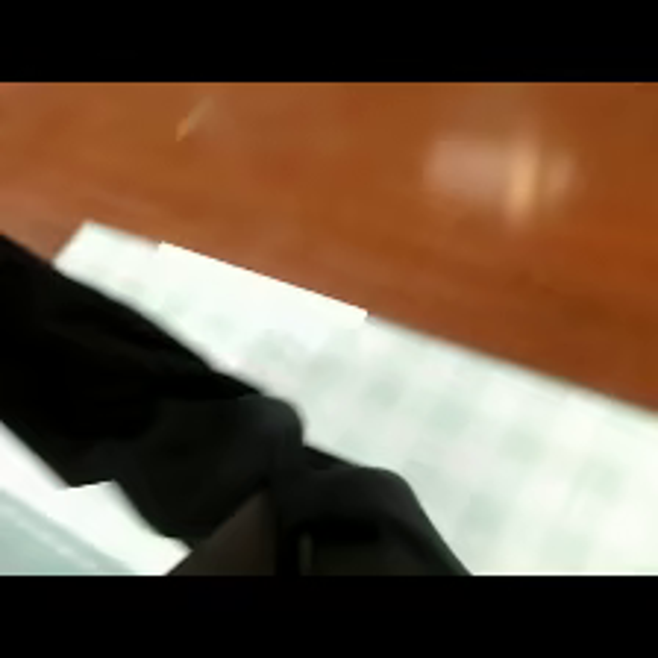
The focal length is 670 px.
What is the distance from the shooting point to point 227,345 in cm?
81.4

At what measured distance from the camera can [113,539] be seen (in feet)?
2.40

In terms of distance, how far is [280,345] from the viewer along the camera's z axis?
2.609ft

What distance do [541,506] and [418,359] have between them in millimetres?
200

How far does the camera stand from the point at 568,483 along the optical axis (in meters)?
0.64

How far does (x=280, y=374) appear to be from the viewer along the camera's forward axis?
2.545 ft

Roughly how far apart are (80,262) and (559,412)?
652 mm

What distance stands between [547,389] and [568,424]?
0.146 ft

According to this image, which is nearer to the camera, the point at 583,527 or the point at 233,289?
the point at 583,527

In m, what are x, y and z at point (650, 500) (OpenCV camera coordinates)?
(0.329, 0.122, 0.611)

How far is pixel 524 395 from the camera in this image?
27.26 inches

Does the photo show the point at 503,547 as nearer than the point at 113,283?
Yes

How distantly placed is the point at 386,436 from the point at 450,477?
0.258 ft

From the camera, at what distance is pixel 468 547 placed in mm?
634

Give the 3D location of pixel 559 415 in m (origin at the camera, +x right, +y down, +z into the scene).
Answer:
(0.273, 0.050, 0.671)

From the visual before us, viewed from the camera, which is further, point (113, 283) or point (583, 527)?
point (113, 283)

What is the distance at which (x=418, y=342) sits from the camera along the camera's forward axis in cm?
75.2

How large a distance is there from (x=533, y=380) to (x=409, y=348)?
13.4cm

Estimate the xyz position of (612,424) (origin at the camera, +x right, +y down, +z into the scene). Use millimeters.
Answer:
(317, 57, 655)

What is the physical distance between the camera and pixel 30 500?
2.566ft

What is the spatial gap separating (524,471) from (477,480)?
45 millimetres
